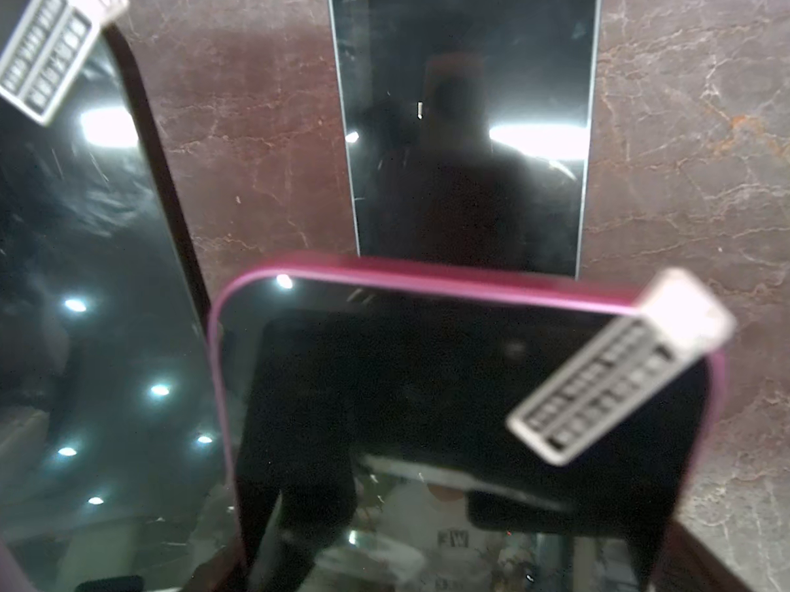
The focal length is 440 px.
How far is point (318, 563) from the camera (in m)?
0.073
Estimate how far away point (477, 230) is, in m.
0.137
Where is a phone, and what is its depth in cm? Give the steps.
Pixel: (452, 563)
Edges: (233, 477), (685, 477)
Apparent size = 685 - 233 = 452 px
Physical size ≈ 6.6 cm
Distance from the camera = focal length * physical size / apparent size = 440 * 6.6 / 452 = 6.4 cm
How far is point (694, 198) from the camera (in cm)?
21.7
